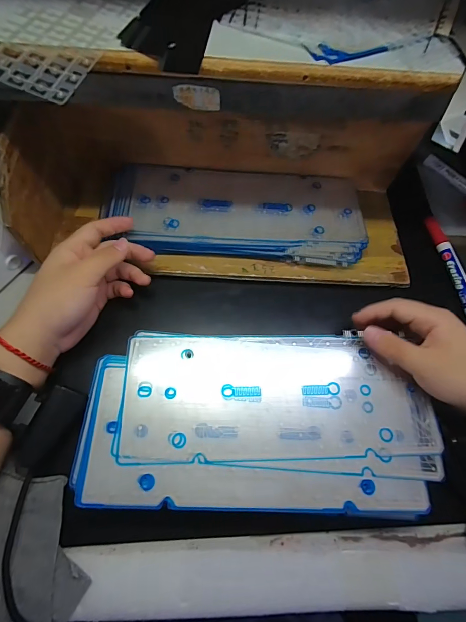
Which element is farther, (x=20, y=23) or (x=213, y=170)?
(x=213, y=170)

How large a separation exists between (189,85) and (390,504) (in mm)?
366

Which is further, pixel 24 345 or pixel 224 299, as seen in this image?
pixel 224 299

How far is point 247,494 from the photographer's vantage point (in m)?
0.258

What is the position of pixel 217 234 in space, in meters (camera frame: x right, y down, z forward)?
(-0.018, -0.088, 0.365)

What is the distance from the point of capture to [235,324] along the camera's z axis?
14.10 inches

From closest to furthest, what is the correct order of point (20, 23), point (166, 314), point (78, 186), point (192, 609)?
point (20, 23) < point (192, 609) < point (166, 314) < point (78, 186)

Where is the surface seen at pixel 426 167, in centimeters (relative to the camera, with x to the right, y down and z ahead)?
(29.0, -21.5, 47.6)

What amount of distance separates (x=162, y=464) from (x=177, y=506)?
3.3 centimetres

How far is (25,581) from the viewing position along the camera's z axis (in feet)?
0.847

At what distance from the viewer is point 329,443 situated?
0.902ft

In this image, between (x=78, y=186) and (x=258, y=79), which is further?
(x=78, y=186)

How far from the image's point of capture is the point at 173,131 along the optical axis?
37.3cm

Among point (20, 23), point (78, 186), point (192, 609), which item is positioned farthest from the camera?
point (78, 186)

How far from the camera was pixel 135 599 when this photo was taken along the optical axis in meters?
0.263

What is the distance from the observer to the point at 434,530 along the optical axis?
0.299 m

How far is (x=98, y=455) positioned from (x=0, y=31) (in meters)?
0.315

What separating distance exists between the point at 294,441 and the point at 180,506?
0.348 ft

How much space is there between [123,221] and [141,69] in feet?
0.484

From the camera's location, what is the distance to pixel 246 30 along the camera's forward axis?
229 millimetres

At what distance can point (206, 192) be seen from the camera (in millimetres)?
392

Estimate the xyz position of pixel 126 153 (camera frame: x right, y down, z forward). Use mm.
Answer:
(-136, -200, 404)
